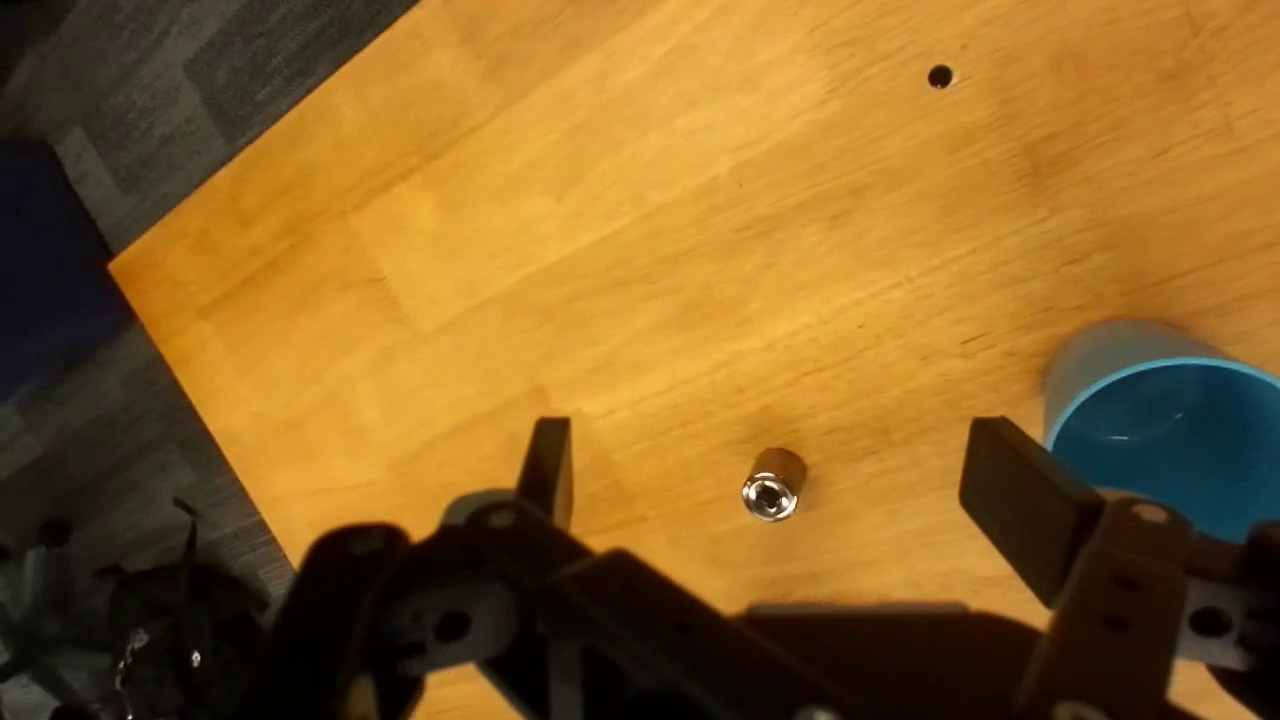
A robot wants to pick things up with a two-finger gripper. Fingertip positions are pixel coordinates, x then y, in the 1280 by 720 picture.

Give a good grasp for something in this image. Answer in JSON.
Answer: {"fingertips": [[734, 455], [823, 496]]}

